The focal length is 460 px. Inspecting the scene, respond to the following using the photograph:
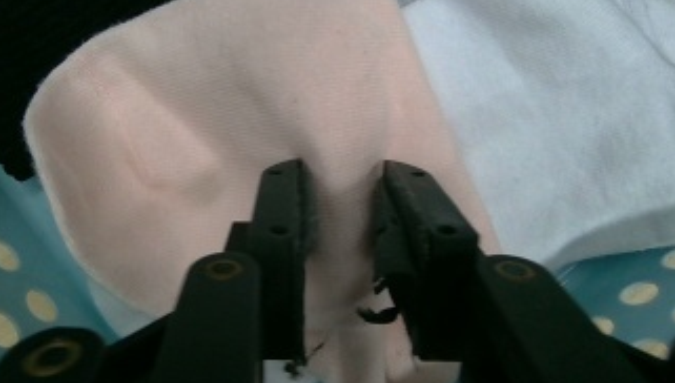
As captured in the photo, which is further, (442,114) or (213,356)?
(442,114)

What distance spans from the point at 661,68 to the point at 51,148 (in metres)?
0.14

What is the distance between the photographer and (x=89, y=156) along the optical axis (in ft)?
0.31

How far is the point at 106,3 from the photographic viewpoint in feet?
0.38

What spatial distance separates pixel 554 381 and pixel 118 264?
84mm

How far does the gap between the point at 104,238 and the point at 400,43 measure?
8.0cm

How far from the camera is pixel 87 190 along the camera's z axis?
0.09 m

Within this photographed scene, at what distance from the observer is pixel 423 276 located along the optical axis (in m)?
0.08

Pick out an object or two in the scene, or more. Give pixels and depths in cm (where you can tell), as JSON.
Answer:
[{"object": "pale pink sock", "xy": [219, 135]}, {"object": "white sock", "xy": [583, 125], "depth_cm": 11.5}]

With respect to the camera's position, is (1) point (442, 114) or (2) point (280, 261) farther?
(1) point (442, 114)

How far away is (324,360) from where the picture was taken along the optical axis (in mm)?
103

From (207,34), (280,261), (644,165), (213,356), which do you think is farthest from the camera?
(644,165)

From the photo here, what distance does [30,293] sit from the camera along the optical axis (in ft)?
0.34

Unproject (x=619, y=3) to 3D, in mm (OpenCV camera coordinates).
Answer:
(72, -48, 120)

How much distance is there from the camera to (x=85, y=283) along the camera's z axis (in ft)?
0.40

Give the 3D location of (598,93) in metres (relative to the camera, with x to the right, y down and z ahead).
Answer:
(0.062, -0.023, 0.112)

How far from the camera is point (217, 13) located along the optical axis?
0.10 metres

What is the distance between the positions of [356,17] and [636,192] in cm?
8.3
